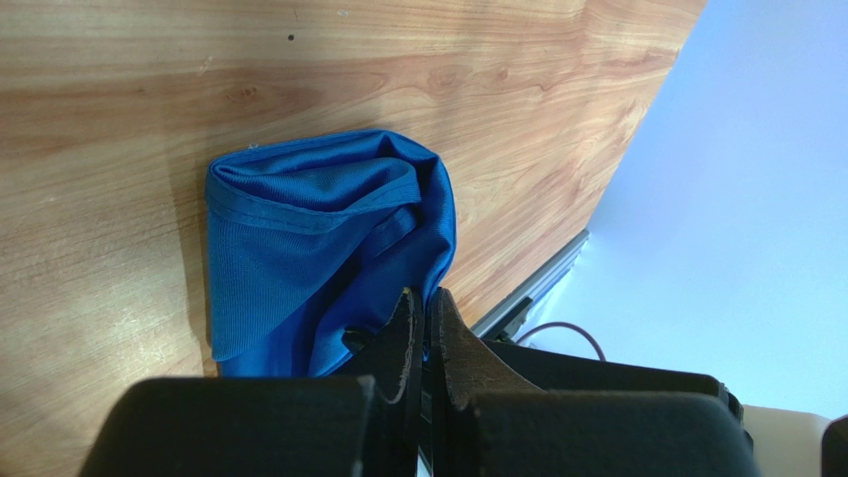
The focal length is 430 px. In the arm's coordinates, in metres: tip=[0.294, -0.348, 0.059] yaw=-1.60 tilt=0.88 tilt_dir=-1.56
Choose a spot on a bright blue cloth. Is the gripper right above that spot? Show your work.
Bright blue cloth: at (331, 204)
Going straight down, the gripper lands at: (389, 270)
Error right in the picture ≈ -0.008 m
Error up in the picture ≈ 0.030 m
Picture right, in the arm's axes = (cos(yaw), sin(yaw)) = (cos(-1.60), sin(-1.60)) = (-0.029, -1.000)
Picture up, in the arm's axes = (-sin(yaw), cos(yaw)) = (1.000, -0.029)
Move = error right × picture right + error up × picture up = -0.008 × (-0.029, -1.000) + 0.030 × (1.000, -0.029) = (0.030, 0.007) m
New position = tip + move = (0.294, -0.348) + (0.030, 0.007) = (0.324, -0.341) m
Length of the move = √(0.030² + 0.007²) = 0.031 m
Lined up (within 0.02 m)? 0.031 ≥ 0.02, so no
